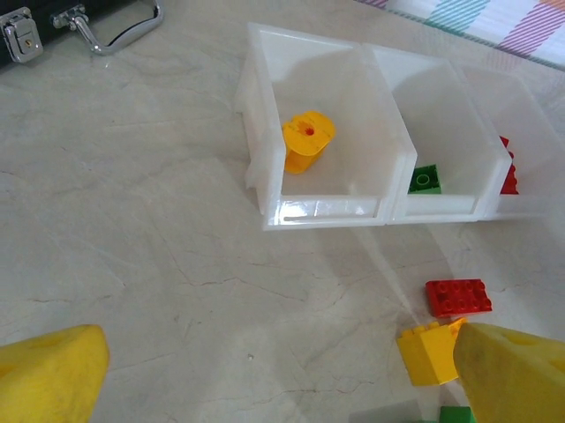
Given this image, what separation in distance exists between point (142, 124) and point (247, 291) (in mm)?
178

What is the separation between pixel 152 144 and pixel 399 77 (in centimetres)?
27.9

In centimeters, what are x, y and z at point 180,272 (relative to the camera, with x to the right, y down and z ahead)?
(-7.4, 4.6, 26.5)

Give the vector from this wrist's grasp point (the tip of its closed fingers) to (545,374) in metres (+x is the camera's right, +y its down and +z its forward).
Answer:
(0.049, -0.005, -0.029)

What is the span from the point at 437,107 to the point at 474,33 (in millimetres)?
386

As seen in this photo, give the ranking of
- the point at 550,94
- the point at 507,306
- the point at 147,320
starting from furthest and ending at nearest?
the point at 550,94 → the point at 507,306 → the point at 147,320

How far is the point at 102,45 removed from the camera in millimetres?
326

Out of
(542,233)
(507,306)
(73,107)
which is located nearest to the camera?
(73,107)

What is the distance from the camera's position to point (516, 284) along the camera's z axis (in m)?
0.378

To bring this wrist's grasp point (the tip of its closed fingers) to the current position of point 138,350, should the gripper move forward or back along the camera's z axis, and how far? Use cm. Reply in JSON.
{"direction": "forward", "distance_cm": 13.9}

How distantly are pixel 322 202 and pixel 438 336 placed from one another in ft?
0.467

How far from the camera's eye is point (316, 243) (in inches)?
12.49

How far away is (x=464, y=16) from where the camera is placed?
24.42 inches

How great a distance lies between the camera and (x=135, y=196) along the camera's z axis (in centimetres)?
28.1

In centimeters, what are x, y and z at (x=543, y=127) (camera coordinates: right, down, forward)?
(31.3, -10.1, 40.3)

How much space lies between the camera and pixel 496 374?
0.077 m

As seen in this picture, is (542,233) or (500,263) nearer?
(500,263)

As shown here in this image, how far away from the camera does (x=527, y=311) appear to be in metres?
0.364

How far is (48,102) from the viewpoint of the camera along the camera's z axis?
294 mm

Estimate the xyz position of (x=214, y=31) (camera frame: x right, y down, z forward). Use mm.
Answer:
(-75, -215, 406)

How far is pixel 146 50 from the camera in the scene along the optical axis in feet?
1.172

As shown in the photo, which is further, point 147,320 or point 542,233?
point 542,233

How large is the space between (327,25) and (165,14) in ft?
0.741

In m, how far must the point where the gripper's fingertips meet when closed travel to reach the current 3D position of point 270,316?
0.185

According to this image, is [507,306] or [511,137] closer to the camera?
[507,306]

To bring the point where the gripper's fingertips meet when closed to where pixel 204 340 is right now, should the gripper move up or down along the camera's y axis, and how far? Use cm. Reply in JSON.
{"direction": "down", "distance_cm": 5.7}

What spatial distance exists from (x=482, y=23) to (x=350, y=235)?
57.2cm
